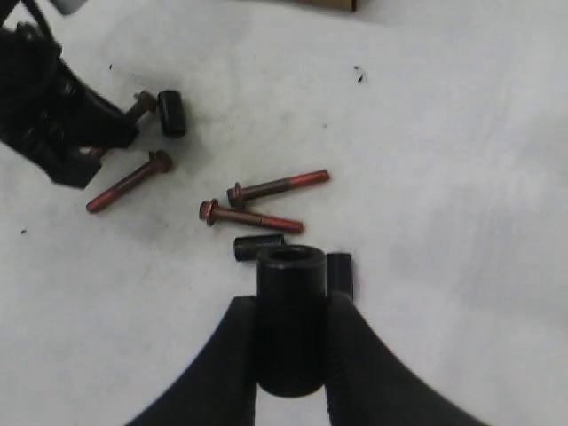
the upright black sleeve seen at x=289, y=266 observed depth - 10.2 cm
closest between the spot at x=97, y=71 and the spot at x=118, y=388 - the spot at x=118, y=388
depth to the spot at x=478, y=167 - 29.7 cm
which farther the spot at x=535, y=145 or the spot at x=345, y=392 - the spot at x=535, y=145
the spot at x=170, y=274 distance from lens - 31.1 cm
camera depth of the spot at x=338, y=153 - 31.4 cm
